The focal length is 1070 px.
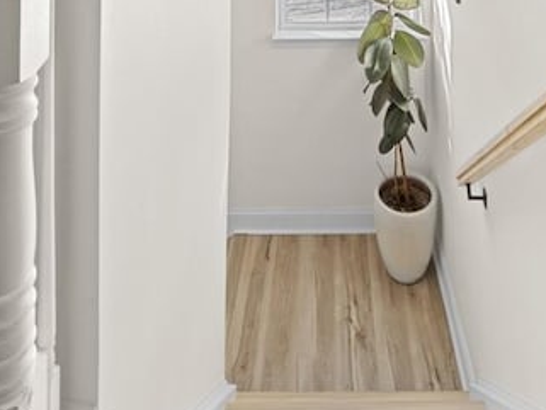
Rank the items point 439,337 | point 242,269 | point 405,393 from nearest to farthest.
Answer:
point 405,393 < point 439,337 < point 242,269

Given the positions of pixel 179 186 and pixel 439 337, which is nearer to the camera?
pixel 179 186

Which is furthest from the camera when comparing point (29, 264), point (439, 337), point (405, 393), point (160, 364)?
point (439, 337)

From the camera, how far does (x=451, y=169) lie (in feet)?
16.6

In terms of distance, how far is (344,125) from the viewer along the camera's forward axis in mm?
6276

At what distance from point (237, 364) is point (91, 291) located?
265cm

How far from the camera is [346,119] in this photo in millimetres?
6266

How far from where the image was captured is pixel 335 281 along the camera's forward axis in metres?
5.61

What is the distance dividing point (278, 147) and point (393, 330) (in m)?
1.74

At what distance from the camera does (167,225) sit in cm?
263

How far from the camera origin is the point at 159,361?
260 centimetres

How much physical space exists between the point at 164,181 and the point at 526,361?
1192mm

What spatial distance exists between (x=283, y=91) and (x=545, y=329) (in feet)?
12.2

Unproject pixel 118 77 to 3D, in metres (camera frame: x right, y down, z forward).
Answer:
(-0.31, -0.26, 2.16)

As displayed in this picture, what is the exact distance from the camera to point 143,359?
2.46 meters

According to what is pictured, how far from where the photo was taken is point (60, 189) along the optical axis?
2045 millimetres

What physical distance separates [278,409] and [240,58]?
3205 millimetres

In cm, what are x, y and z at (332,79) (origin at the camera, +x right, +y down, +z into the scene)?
(35, -74, 624)

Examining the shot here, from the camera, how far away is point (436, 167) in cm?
589

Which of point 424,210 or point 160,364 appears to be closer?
point 160,364

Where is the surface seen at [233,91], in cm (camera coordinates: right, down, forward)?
(-23, -67, 632)

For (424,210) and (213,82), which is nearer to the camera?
(213,82)

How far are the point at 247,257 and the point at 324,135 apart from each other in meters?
0.89
